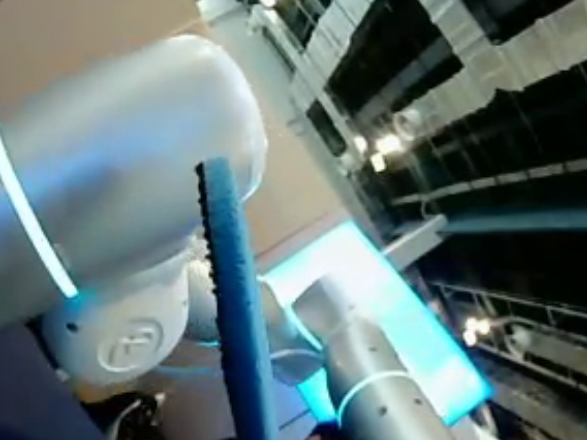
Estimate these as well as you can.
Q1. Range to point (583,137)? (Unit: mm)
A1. 4947 mm

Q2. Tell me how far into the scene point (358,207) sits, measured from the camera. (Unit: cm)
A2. 989.0 cm

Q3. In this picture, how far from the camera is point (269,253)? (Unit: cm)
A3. 223.3 cm

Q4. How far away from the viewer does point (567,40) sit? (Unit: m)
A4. 4.010 m

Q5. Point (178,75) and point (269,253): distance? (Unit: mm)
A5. 2070 mm

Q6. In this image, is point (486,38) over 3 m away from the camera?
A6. Yes

